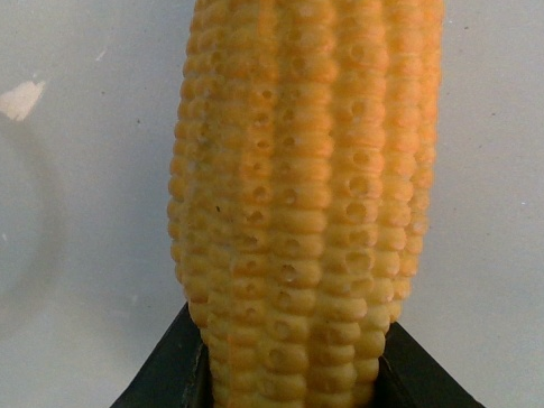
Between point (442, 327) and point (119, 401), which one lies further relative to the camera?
point (442, 327)

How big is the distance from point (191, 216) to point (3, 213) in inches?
3.21

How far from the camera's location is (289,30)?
0.062 metres

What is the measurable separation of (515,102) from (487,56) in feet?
0.044

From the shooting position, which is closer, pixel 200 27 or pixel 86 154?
pixel 200 27

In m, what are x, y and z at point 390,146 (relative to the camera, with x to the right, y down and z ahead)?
(0.017, -0.008, 0.065)

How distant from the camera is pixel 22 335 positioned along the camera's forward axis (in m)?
0.128

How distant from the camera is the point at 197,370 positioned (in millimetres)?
67

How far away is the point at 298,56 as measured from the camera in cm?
6.1

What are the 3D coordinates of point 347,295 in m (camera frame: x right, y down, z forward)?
(0.011, 0.013, 0.065)

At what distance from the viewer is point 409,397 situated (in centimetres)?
6.6

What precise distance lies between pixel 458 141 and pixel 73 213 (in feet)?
0.344

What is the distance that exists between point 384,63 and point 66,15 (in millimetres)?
93

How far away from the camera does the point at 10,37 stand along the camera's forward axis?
0.380 ft

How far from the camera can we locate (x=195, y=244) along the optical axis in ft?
0.235

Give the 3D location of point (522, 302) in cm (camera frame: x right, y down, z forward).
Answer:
(6.6, 2.6, 12.2)

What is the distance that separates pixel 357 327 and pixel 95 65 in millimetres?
96

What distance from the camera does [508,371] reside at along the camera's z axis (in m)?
0.124

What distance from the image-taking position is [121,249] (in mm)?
124

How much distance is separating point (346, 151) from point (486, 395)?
9.8 cm

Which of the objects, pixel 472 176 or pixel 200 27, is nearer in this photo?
pixel 200 27
